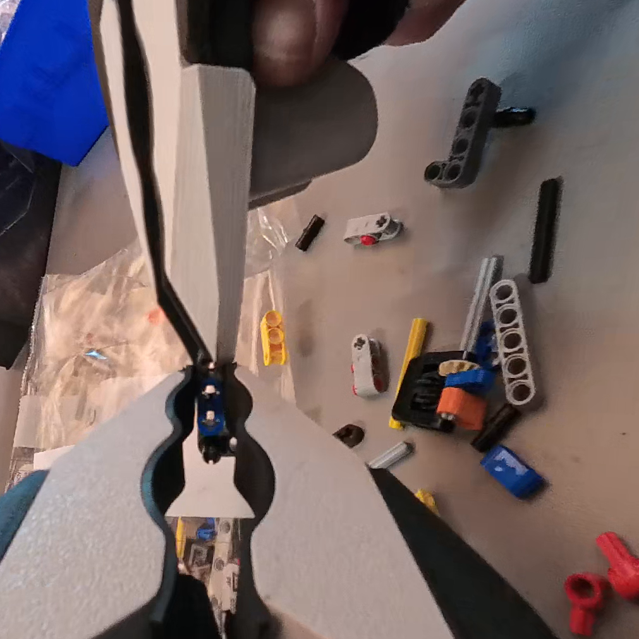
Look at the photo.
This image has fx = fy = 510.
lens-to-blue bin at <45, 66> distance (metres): 0.416
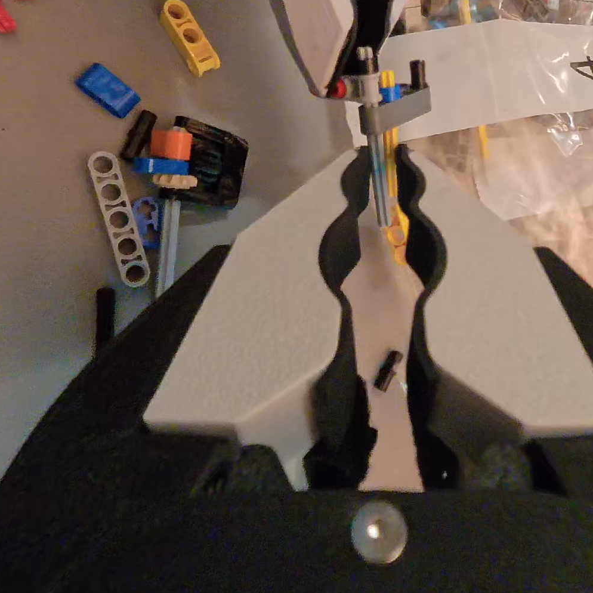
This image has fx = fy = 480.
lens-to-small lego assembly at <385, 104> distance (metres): 0.126
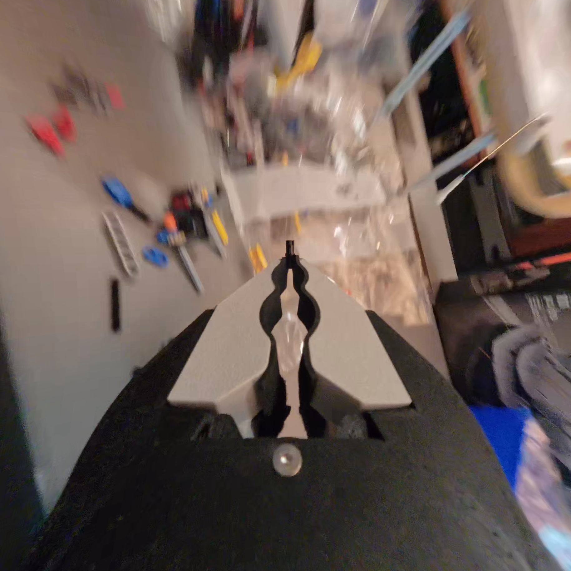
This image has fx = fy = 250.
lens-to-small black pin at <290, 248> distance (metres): 0.142
